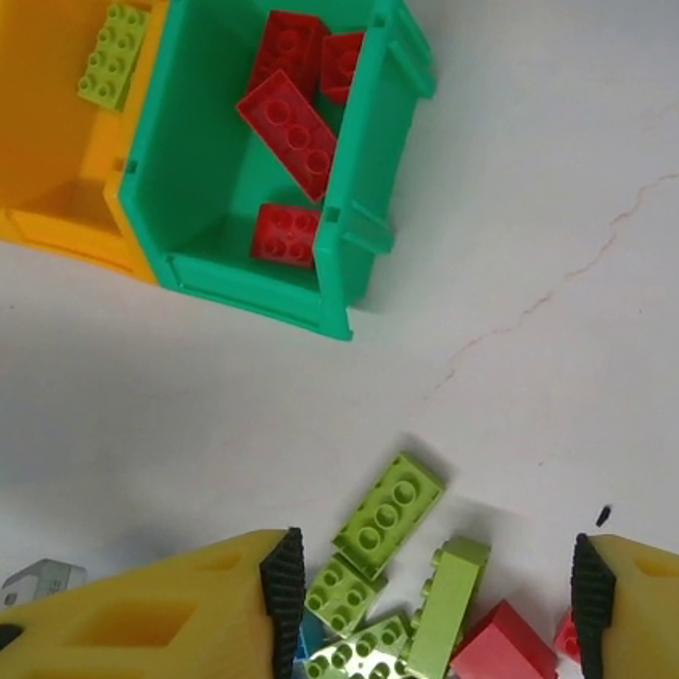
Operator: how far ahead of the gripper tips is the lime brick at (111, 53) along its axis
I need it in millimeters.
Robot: 357
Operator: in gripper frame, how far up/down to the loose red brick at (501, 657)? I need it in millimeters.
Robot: 194 down
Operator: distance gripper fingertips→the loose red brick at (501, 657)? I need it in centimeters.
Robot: 23.4
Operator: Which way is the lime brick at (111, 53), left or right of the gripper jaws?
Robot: left
